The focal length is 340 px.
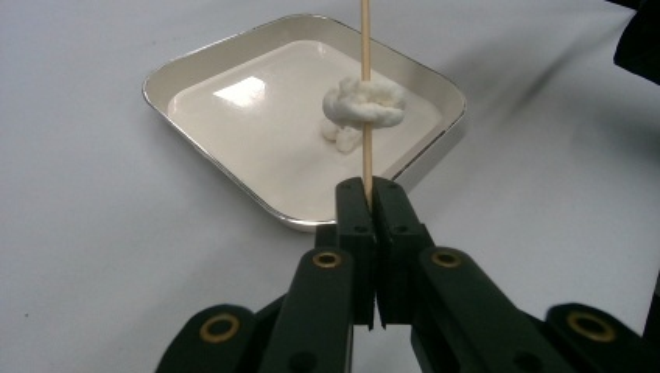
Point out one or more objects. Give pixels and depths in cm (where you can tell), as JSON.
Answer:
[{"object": "thin wooden skewer", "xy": [363, 47]}, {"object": "shallow silver tray", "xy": [249, 123], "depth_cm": 20.0}]

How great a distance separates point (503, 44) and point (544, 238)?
20.6 centimetres

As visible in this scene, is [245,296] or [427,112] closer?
[245,296]

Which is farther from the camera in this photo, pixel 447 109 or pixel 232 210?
pixel 447 109

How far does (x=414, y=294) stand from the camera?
74mm

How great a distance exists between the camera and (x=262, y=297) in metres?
0.138

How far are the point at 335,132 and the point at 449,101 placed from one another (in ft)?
0.266

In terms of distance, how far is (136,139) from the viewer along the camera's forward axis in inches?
7.36

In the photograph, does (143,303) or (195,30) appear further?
(195,30)

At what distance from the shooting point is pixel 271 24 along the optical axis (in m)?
0.242

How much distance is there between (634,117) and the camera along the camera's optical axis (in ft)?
0.793

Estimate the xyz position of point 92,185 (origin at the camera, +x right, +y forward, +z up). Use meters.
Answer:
(-0.117, 0.165, 0.001)

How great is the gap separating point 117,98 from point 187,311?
0.148 metres

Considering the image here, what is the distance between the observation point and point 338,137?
189 mm

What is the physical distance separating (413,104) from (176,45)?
0.178m

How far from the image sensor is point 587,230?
0.174 m

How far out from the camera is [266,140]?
19.2 centimetres

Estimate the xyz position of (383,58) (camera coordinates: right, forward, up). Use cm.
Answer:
(3.8, 23.7, 9.1)
